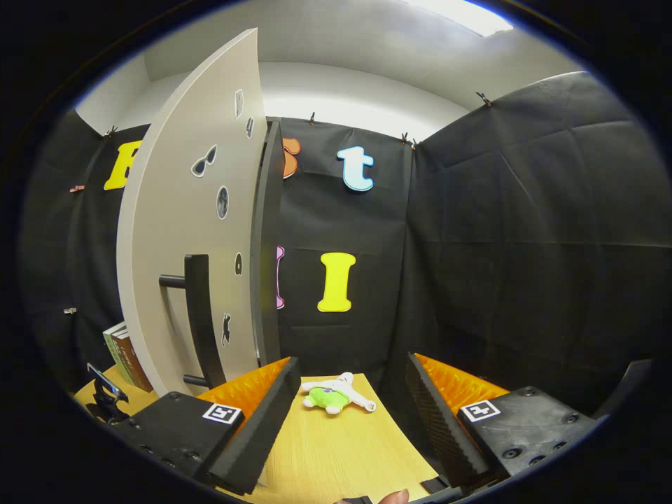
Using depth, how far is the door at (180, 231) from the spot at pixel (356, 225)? 0.986 m
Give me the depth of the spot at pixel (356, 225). 1.105 m
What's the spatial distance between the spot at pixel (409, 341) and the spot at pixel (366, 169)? 1.052 m
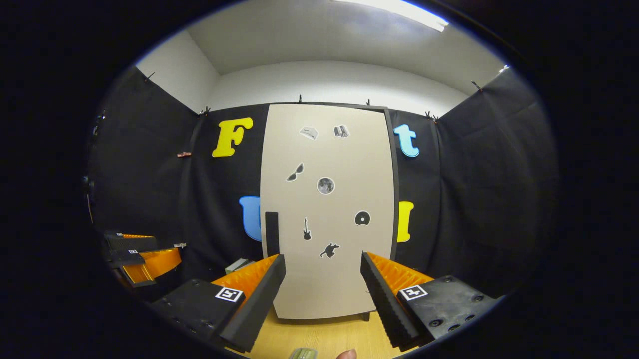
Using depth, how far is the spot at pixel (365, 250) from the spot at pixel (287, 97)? 1.250 m
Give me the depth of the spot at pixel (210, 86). 0.935 m
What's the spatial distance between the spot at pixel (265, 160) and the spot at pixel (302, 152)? 0.113 m
